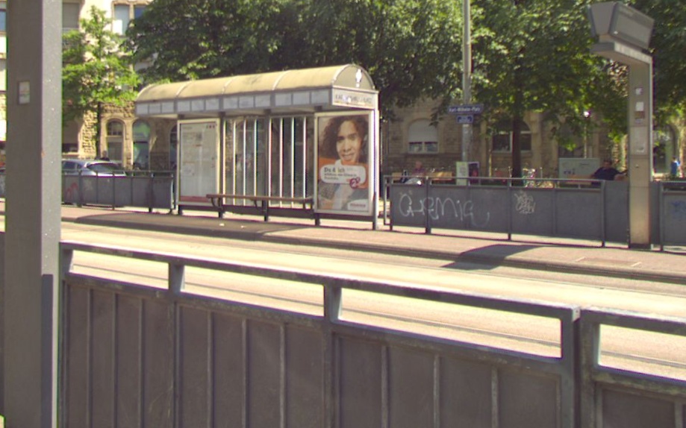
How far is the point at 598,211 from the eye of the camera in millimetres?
11493

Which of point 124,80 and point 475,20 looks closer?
point 475,20

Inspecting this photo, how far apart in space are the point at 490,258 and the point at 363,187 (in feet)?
12.2

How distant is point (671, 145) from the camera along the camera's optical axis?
4363cm

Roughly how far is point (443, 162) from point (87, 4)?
23.2 metres

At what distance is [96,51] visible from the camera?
39.3m

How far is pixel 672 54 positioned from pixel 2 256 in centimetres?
1463

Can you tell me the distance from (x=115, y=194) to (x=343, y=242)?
835cm

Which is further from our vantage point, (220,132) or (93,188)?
(93,188)

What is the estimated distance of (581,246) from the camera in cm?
1155

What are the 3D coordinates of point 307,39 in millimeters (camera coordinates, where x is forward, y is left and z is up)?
(25449, 1211, 5865)

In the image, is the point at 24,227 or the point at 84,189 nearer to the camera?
the point at 24,227

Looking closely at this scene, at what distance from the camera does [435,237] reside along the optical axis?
12.7m

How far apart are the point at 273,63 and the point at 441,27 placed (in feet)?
21.3

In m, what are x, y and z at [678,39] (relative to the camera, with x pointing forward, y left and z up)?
(18.00, -7.67, 3.97)

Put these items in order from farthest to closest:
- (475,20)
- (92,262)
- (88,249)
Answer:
1. (475,20)
2. (88,249)
3. (92,262)

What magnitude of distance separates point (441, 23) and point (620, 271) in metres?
14.9

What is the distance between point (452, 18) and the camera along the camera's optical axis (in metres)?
23.7

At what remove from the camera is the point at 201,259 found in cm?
1086

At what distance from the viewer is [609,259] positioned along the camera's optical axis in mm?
10248

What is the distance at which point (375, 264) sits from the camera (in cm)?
1073

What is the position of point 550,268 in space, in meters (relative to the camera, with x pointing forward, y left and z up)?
(9.95, -2.58, -0.64)

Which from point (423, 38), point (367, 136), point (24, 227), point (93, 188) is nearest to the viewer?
point (367, 136)
